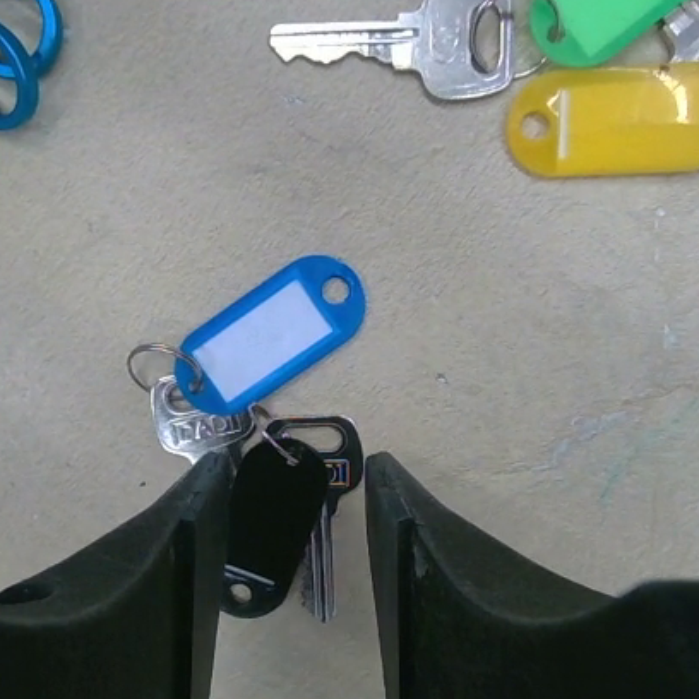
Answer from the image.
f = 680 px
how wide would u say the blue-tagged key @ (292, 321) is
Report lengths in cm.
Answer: 2.1 centimetres
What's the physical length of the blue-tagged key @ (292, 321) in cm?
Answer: 4.8 centimetres
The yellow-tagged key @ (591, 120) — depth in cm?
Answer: 14.3 centimetres
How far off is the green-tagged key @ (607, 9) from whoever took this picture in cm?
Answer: 13.8 centimetres
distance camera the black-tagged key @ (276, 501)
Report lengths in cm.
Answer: 16.1 centimetres
